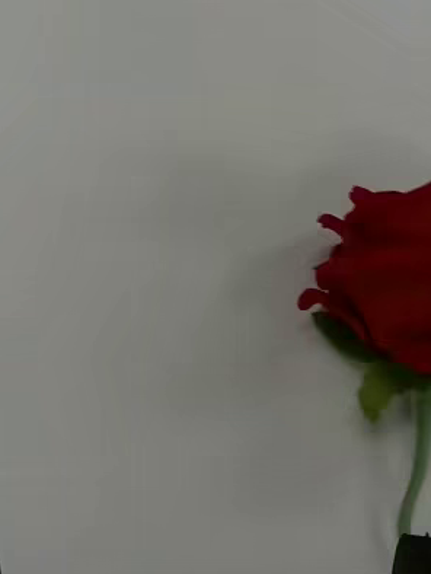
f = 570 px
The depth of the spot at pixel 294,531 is 20.5 cm.
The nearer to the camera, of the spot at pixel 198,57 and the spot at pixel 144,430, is the spot at pixel 144,430.
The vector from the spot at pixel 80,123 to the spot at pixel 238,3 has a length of 9.2 cm.
